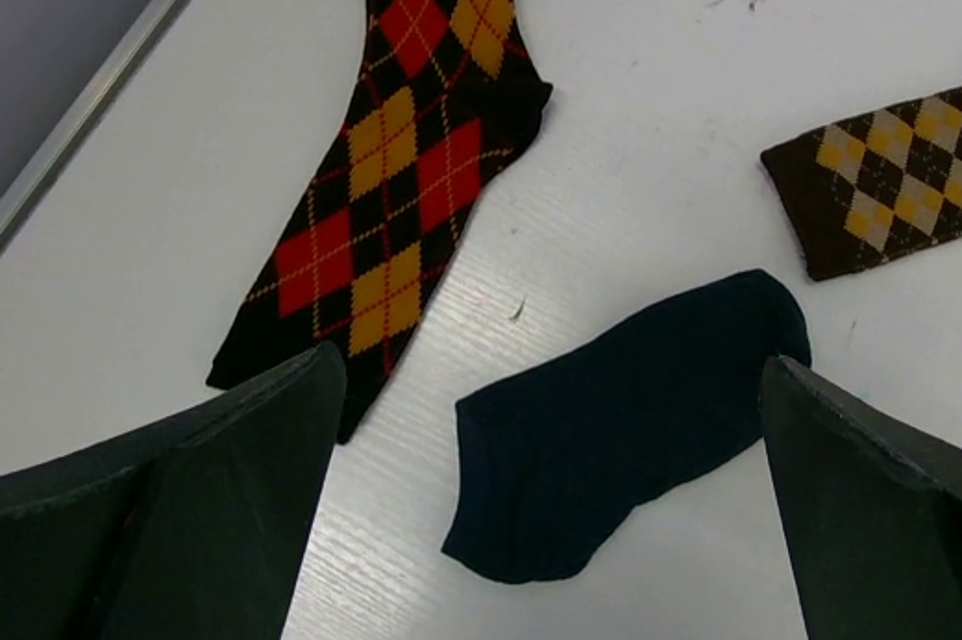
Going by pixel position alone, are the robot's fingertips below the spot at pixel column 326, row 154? Yes.
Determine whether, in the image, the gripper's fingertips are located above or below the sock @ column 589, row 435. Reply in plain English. The gripper's fingertips appear above the sock @ column 589, row 435 in the image.
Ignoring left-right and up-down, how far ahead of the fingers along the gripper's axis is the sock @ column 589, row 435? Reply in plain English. The approach depth from the fingertips to the sock @ column 589, row 435 is about 7.5 centimetres.
